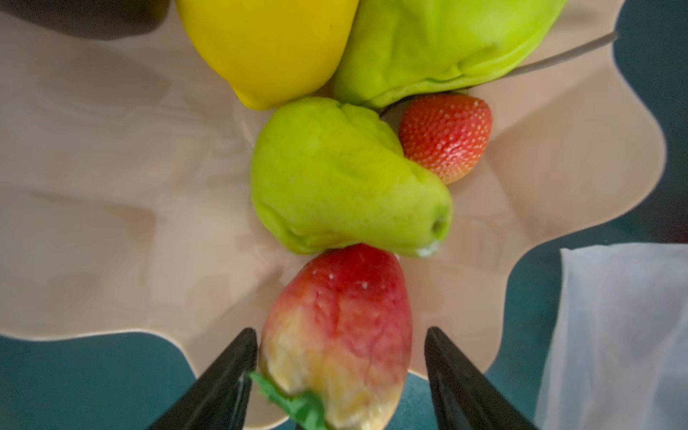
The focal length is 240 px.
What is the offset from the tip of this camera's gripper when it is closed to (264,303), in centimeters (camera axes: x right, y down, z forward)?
(-4.0, -0.5, 3.3)

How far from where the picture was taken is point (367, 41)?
86 mm

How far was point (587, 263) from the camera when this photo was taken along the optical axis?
18.0 cm

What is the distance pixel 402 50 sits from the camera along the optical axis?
80 millimetres

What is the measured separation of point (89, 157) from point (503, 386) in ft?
1.02

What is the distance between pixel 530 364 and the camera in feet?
0.67

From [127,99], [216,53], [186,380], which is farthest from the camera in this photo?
[186,380]

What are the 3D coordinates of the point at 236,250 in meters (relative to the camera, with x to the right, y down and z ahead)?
(-0.057, 0.021, 0.130)

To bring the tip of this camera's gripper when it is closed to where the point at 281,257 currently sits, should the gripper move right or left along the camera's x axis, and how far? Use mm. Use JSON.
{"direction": "left", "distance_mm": 34}

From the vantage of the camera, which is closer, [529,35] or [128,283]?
[529,35]

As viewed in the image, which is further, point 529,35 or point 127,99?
point 127,99

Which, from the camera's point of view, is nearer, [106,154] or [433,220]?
[433,220]

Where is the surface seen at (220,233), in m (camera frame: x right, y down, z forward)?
(-0.064, 0.012, 0.128)

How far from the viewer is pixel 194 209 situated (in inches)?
4.87

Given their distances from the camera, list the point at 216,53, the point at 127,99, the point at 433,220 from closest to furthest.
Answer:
the point at 433,220
the point at 216,53
the point at 127,99

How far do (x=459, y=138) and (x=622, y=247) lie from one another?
0.18m

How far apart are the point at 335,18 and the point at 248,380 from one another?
0.12 metres

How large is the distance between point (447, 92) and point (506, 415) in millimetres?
106

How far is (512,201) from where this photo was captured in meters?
0.12

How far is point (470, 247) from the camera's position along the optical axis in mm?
122

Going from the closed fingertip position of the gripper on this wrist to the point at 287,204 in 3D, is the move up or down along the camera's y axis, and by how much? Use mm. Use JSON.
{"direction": "up", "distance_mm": 53}

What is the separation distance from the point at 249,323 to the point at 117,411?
0.16 m

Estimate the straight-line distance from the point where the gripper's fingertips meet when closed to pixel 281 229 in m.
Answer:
0.05

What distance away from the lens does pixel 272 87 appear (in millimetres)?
91

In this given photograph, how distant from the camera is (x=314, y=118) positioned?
0.09 metres

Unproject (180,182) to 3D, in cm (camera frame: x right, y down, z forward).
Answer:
(-8.1, -1.3, 12.1)
